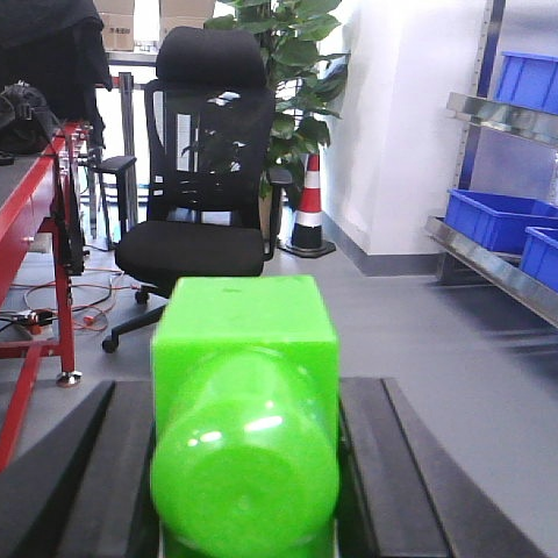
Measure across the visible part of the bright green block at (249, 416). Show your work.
True span ≈ 3.0 cm
Opposite edges: (155, 416), (340, 416)
Span in the image = 340 - 155 = 185 px
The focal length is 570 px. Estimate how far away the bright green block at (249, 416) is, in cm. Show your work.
Distance = focal length · true span / span in the image = 570 · 3.0 / 185 = 9.2 cm
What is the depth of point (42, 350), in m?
2.153
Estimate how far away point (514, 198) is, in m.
2.688
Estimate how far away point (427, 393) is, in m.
2.113
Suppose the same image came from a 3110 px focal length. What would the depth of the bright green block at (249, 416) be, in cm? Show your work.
Distance = focal length · true span / span in the image = 3110 · 3.0 / 185 = 50.4 cm
